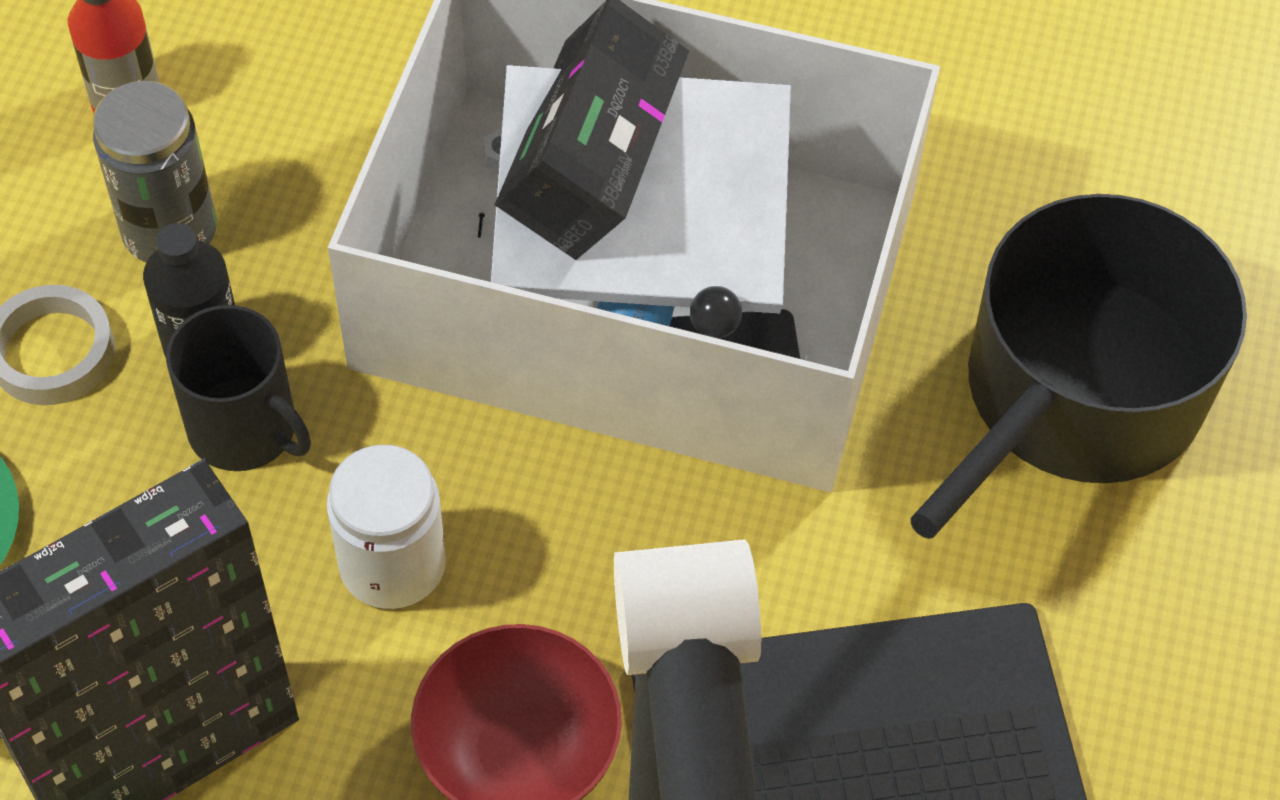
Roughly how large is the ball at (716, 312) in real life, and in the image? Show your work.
True span ≈ 3.8 cm
Endpoints: (716, 286), (716, 337)
Span in the image = 337 - 286 = 51 px
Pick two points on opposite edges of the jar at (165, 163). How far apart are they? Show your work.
True span ≈ 7.7 cm
Endpoints: (105, 181), (201, 153)
Span in the image = √((201 - 105)² + (181 - 153)²) = 100 px
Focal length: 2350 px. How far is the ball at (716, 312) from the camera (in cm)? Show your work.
Depth = focal length × true span / span in the image = 2350 × 3.8 / 51 = 175.1 cm
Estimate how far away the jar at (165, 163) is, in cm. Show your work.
Depth = focal length × true span / span in the image = 2350 × 7.7 / 100 = 180.9 cm
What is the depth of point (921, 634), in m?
1.759
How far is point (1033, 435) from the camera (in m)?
1.815
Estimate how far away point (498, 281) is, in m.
1.785
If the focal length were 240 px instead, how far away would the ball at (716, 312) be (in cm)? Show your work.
Depth = focal length × true span / span in the image = 240 × 3.8 / 51 = 17.9 cm
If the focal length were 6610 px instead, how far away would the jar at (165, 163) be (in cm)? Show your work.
Depth = focal length × true span / span in the image = 6610 × 7.7 / 100 = 509.0 cm
